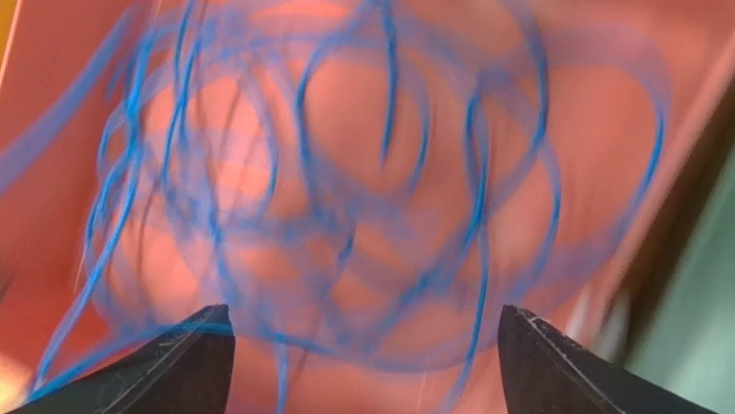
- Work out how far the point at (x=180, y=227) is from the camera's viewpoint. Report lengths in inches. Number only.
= 9.8
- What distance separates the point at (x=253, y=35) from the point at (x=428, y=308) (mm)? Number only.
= 118
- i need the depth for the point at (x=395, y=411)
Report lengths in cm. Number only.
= 21.9
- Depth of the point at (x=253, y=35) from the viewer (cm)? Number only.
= 23.7
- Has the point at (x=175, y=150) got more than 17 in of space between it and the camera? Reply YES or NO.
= NO
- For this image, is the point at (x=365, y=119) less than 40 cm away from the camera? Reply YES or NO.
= YES
